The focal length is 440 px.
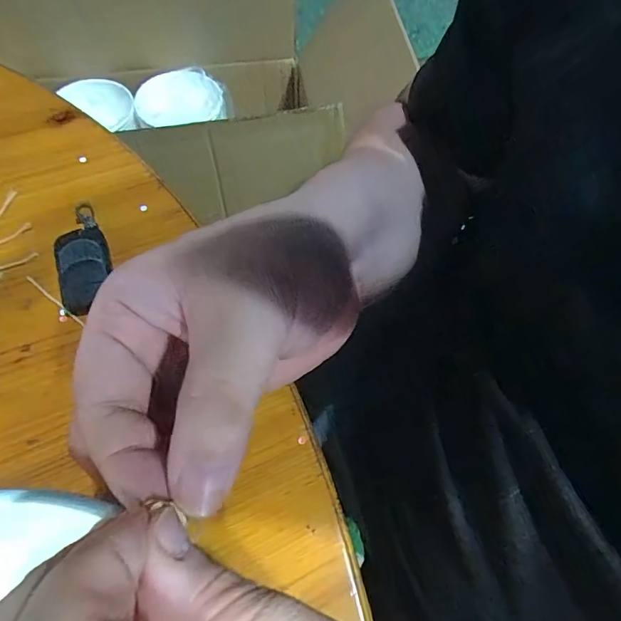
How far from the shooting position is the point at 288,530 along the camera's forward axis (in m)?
0.25

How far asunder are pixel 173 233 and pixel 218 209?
267 mm

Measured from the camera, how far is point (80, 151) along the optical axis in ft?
1.19

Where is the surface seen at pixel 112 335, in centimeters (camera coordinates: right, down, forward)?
(-6.8, 0.8, 14.9)

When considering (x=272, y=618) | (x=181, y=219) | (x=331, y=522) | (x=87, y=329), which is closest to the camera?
(x=272, y=618)

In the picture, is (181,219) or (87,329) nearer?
(87,329)

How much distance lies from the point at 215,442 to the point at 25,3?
94.8cm

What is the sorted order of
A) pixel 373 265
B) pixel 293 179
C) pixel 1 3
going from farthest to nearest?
pixel 1 3 > pixel 293 179 > pixel 373 265

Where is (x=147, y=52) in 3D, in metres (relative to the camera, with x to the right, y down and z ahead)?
(-0.331, -0.525, 0.887)

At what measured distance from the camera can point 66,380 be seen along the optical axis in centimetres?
27.9

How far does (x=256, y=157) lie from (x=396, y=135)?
0.910ft

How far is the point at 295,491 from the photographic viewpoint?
10.03 inches

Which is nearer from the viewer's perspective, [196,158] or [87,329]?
[87,329]

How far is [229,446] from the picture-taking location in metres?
0.12

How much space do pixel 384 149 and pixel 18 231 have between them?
271 millimetres

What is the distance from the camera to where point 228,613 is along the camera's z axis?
9.5cm

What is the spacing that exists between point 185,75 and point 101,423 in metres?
0.86

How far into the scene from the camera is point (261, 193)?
0.59 m

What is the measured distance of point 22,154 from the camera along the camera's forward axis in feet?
1.17

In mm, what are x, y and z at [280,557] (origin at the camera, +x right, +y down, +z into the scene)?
(-17, 136, 241)

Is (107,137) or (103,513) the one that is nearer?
(103,513)

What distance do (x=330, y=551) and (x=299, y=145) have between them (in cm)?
45.1

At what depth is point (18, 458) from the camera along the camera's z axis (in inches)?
10.13
